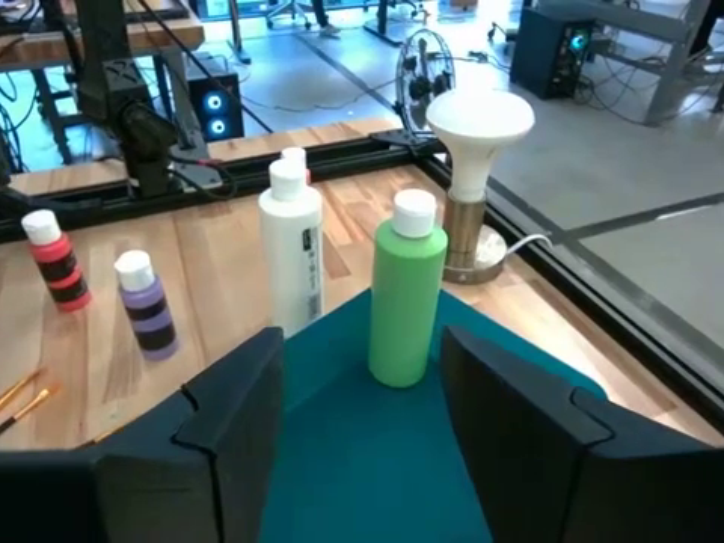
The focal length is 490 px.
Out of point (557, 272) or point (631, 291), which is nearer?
point (557, 272)

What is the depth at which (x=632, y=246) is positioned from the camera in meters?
2.053

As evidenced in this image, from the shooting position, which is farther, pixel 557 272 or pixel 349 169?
pixel 349 169

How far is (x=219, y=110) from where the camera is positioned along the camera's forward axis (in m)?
2.181

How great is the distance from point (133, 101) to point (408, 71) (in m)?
2.091

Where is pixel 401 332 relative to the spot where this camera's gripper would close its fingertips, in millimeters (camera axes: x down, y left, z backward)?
(28, -26, -258)

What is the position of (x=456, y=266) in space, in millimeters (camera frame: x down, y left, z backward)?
(-6, -95, -512)

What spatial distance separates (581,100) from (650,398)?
3.394 meters

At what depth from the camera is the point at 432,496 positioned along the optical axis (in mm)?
339

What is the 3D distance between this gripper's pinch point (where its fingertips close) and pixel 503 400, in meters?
0.036

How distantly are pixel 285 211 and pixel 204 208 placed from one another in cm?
28.9

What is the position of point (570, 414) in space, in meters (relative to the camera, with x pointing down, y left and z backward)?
(0.019, -0.028, -0.069)

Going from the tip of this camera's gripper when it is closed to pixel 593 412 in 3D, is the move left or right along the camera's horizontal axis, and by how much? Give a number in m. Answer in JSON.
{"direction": "right", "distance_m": 0.029}

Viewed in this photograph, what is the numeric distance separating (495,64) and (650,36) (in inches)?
41.75

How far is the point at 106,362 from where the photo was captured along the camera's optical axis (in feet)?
1.358

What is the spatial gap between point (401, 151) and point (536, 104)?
2919 mm

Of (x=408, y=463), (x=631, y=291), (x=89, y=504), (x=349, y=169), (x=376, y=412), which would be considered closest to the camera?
(x=89, y=504)

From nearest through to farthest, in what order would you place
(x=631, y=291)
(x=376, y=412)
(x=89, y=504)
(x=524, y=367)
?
(x=89, y=504), (x=524, y=367), (x=376, y=412), (x=631, y=291)

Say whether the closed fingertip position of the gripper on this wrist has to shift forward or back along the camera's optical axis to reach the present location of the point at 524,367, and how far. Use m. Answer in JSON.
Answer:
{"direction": "back", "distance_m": 0.024}

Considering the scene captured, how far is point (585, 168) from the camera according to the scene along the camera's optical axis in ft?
8.445

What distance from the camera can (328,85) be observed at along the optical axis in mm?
3382

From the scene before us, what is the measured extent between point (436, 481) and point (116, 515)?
0.345 meters

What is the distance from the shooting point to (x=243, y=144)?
76.2 cm

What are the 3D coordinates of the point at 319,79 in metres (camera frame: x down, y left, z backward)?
(-1.384, 0.313, -3.495)

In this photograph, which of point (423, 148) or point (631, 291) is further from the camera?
point (631, 291)

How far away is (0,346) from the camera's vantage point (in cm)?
42.2

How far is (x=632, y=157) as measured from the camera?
2676 mm
